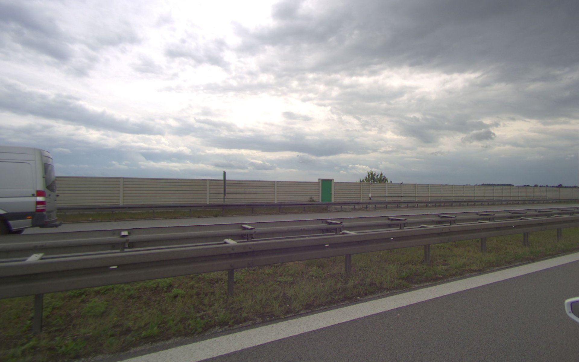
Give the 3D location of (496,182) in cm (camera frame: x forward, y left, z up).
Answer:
(3639, -2505, 2)

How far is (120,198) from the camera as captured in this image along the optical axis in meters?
9.35

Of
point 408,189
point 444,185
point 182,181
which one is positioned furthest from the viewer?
point 444,185

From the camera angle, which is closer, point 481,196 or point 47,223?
point 47,223

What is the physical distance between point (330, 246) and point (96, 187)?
26.6ft

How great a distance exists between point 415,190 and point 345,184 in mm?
8637

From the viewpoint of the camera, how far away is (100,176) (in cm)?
915

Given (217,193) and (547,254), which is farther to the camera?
(217,193)

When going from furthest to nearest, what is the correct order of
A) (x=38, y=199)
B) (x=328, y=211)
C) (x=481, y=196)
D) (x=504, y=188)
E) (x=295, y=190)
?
(x=504, y=188)
(x=481, y=196)
(x=295, y=190)
(x=328, y=211)
(x=38, y=199)

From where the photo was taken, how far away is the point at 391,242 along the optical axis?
16.0 feet

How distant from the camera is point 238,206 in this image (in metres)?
20.3

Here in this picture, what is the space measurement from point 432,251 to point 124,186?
898 cm

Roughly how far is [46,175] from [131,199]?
226 cm

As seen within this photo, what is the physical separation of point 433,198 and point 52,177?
28519 mm

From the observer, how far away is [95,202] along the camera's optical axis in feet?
29.6

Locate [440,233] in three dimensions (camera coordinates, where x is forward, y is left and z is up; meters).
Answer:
(5.61, -2.81, -0.91)

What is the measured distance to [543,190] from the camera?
140ft

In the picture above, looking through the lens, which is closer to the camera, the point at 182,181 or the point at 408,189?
the point at 182,181

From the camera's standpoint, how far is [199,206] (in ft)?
63.6

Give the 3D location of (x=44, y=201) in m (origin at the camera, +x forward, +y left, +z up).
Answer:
(8.40, 7.00, -0.51)

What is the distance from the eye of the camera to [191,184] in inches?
758

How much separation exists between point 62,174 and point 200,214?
30.7 feet

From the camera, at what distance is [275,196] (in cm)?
2219
